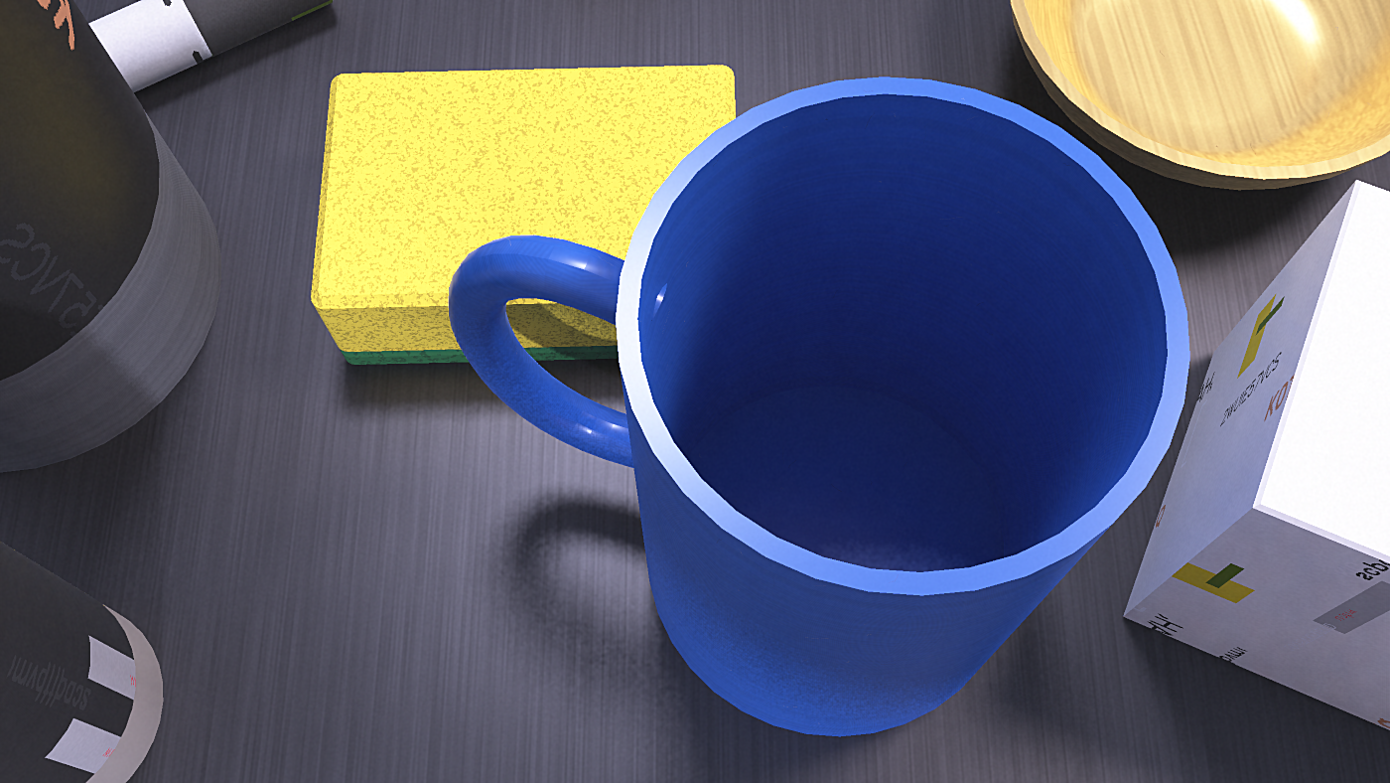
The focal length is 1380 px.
**what's the real distance the sponge near (486, 182) to the battery near (187, 32)
(Unit: centimeters) Reply in plain English.**
My estimate is 9.4 centimeters.

**Along the viewing direction, how far away is pixel (451, 124) in centimeters? Reply in plain English.**
It's roughly 29.9 centimeters from the lens.

**I need the actual distance from the mug near (861, 386) to pixel (451, 124), not the on-screen one. (Unit: centimeters) Reply in plain English.**
Roughly 10.5 centimeters.

**Camera-to-sponge near (486, 182) range in centimeters? Reply in plain English.**
Depth: 29.3 centimeters.

**What depth would a depth sensor at the camera report for the mug near (861, 386) in centimeters? Reply in plain English.**
The depth is 30.2 centimeters.

**How far is pixel (858, 574) from where the picture was taken in centimeters? Reply in plain English.**
It's roughly 17.5 centimeters from the lens.

